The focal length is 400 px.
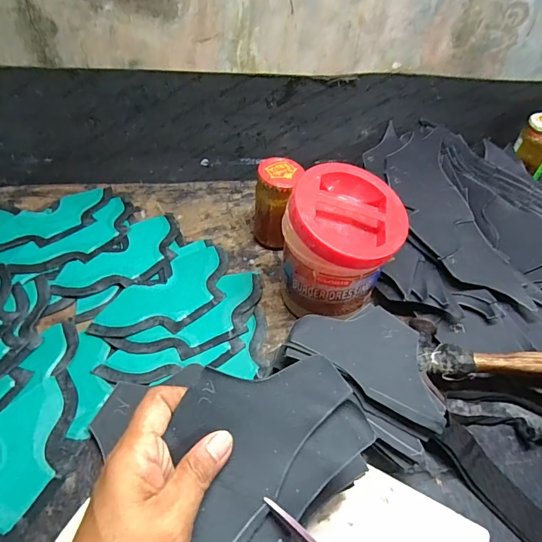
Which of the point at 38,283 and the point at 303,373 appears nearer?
the point at 303,373

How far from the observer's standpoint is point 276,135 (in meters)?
0.67

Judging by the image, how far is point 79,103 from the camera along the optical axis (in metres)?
0.61

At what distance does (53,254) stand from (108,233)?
7.2 cm

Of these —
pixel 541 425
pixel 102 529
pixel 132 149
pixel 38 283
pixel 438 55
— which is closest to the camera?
pixel 102 529

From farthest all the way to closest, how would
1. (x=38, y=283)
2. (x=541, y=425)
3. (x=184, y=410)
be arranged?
1. (x=38, y=283)
2. (x=541, y=425)
3. (x=184, y=410)

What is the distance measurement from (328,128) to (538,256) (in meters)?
0.37

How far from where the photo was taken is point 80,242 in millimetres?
532

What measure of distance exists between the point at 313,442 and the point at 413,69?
58.7 cm

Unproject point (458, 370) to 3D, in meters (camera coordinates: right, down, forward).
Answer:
(0.192, 0.102, 0.414)

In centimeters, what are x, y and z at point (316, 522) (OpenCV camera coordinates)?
(3.7, 20.3, 32.6)

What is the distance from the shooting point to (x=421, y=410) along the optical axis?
1.140 feet

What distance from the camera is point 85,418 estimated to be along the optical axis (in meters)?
0.39

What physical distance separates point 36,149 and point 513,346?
0.74 metres

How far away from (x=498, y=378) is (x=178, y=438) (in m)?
0.38

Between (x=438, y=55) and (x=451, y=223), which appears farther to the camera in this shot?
(x=438, y=55)

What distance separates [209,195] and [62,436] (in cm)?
39.7

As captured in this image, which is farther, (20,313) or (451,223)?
(451,223)

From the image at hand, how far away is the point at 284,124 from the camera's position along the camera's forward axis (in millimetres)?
660

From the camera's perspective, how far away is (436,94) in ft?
2.07

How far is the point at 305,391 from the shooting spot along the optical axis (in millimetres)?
266

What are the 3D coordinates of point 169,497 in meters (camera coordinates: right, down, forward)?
(-0.052, 0.116, 0.206)

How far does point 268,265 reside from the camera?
54.7 cm
